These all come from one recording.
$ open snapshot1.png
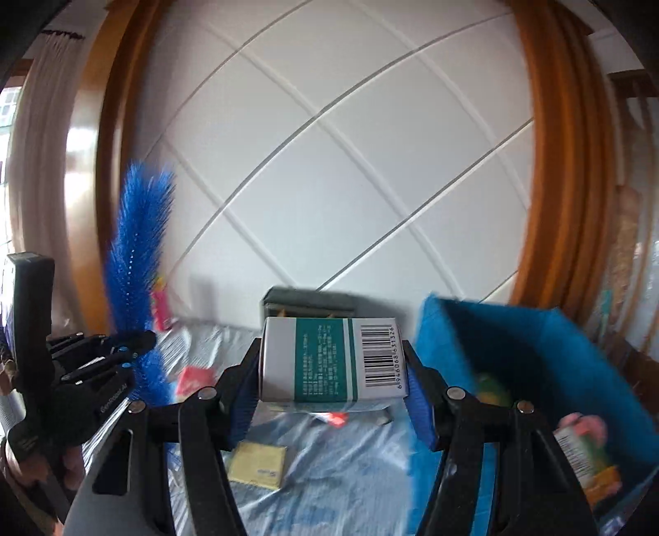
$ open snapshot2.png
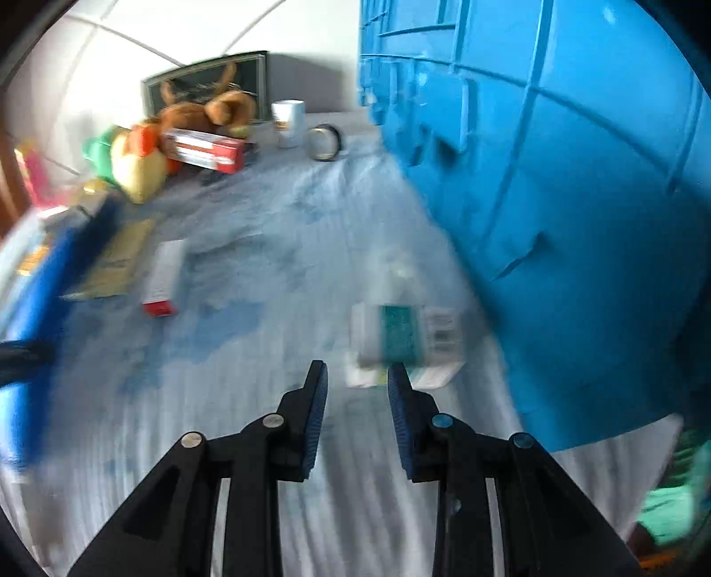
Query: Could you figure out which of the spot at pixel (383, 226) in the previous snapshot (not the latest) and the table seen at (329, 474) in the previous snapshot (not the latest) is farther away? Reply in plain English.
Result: Checking the spot at pixel (383, 226) in the previous snapshot (not the latest) against the table seen at (329, 474) in the previous snapshot (not the latest), the farther from the camera turns out to be the spot at pixel (383, 226) in the previous snapshot (not the latest).
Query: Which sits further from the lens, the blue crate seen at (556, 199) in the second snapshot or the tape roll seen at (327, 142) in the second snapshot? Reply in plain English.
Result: Of the two, the tape roll seen at (327, 142) in the second snapshot and the blue crate seen at (556, 199) in the second snapshot, the farther is the tape roll.
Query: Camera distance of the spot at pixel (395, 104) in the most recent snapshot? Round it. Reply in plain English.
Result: From where the picture was taken, the spot at pixel (395, 104) in the most recent snapshot is about 19 centimetres away.
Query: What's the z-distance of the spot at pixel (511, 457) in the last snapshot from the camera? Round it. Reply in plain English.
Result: The spot at pixel (511, 457) in the last snapshot appears at a camera distance of 6 centimetres.
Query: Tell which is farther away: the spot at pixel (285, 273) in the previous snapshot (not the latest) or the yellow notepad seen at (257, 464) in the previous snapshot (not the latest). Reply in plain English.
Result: Between the spot at pixel (285, 273) in the previous snapshot (not the latest) and the yellow notepad seen at (257, 464) in the previous snapshot (not the latest), the one lying at greater depth is the spot at pixel (285, 273) in the previous snapshot (not the latest).
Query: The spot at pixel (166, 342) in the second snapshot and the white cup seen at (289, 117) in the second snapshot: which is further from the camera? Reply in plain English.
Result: Of the spot at pixel (166, 342) in the second snapshot and the white cup seen at (289, 117) in the second snapshot, the one farther from the camera is the white cup seen at (289, 117) in the second snapshot.
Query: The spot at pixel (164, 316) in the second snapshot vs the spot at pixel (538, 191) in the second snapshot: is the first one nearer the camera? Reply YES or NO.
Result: NO.
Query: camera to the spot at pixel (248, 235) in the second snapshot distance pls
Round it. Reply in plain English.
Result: The depth at the spot at pixel (248, 235) in the second snapshot is 23 centimetres.
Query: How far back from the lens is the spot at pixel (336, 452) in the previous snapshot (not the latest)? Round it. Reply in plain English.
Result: The z-distance from the camera to the spot at pixel (336, 452) in the previous snapshot (not the latest) is 45 centimetres.
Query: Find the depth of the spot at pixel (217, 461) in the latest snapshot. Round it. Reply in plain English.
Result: The photo places the spot at pixel (217, 461) in the latest snapshot at a depth of 6 centimetres.
